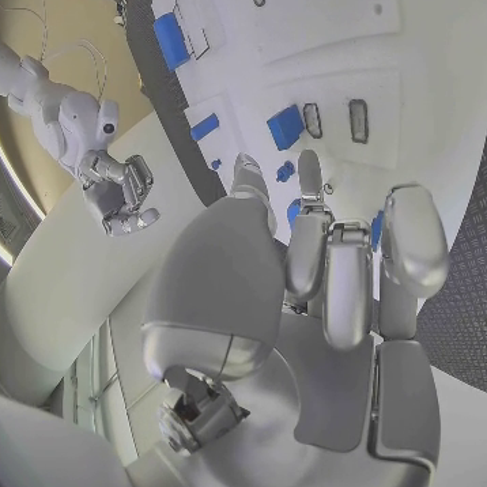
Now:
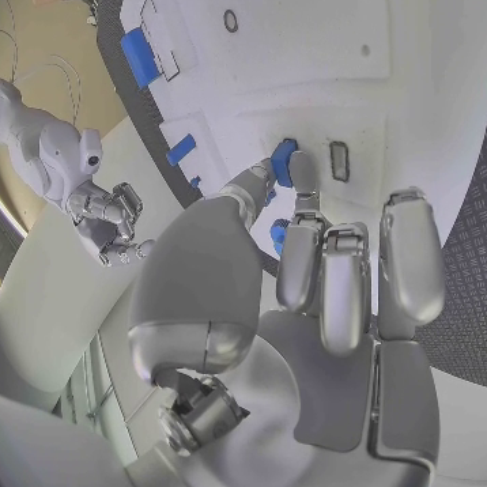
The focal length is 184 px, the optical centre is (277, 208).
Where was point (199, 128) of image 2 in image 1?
[223, 106]
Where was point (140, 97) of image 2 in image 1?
[168, 83]
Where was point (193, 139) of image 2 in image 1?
[217, 117]
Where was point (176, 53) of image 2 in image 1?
[206, 30]
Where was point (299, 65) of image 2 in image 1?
[320, 30]
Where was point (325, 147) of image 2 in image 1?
[345, 107]
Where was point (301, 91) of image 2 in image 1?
[322, 56]
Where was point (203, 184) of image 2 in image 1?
[223, 166]
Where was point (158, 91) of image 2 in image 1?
[185, 75]
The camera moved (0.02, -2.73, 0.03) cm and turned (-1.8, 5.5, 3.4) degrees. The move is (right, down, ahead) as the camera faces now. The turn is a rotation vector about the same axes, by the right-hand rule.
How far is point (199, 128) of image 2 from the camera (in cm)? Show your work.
Match in image 1: (223, 106)
Lens distortion: too large to triangulate
Depth by eye ≈ 18.8 cm
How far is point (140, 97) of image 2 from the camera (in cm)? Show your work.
Match in image 1: (168, 83)
Lens distortion: too large to triangulate
Depth by eye ≈ 29.7 cm
